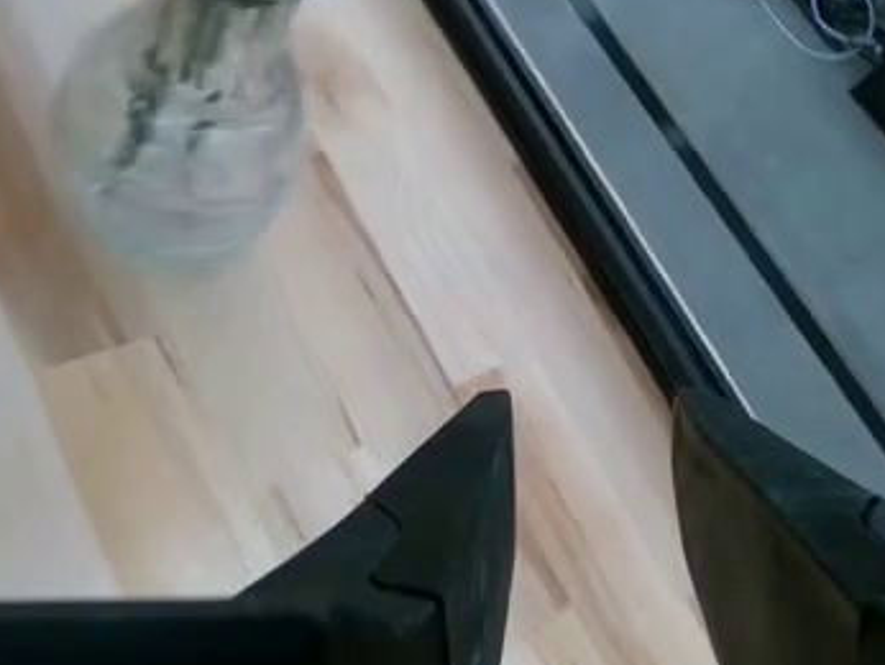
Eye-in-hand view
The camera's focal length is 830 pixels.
[request] Is the black frame rail @ (581, 211) positioned less than 500mm from the arm's fingertips? (Y/N)
[reply] Y
